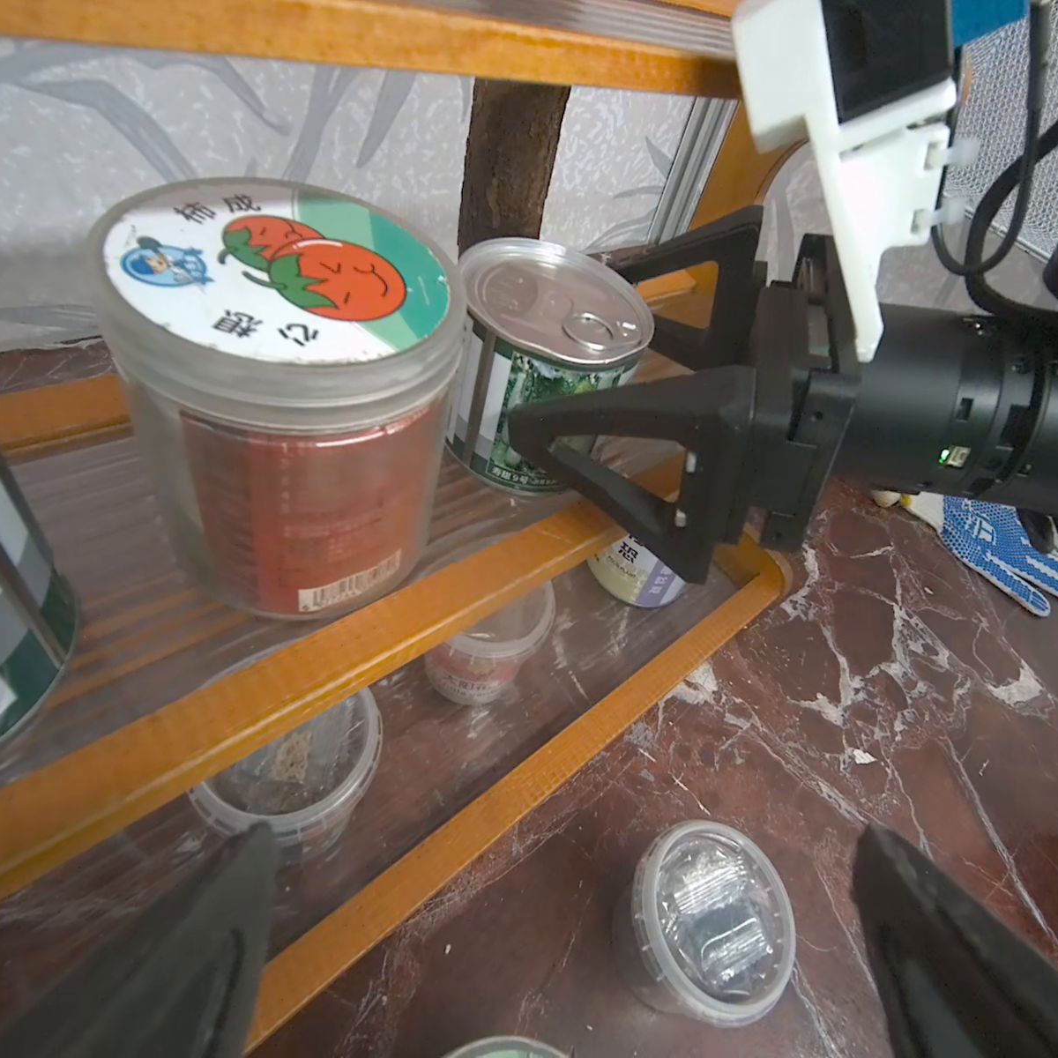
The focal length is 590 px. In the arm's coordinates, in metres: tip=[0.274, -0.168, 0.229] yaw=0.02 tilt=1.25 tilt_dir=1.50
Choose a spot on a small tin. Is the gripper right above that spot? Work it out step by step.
Small tin: pixel (559, 324)
Where the gripper would land: (426, 1033)
Error right in the picture ≈ 0.001 m
Error up in the picture ≈ 0.166 m
Picture right, in the arm's axes = (cos(yaw), sin(yaw)) = (cos(0.02), sin(0.02)) = (1.000, 0.020)
Picture up, in the arm's axes = (-sin(yaw), cos(yaw)) = (-0.020, 1.000)
Move = error right · picture right + error up · picture up = 0.001 · (1.000, 0.020) + 0.166 · (-0.020, 1.000) = (-0.002, 0.166) m
Goal = tip + move = (0.274, -0.168) + (-0.002, 0.166) = (0.272, -0.002) m
Distance to move = √((-0.002)² + 0.166²) = 0.166 m
Lined up (within 0.02 m)? 0.166 ≥ 0.02, so no
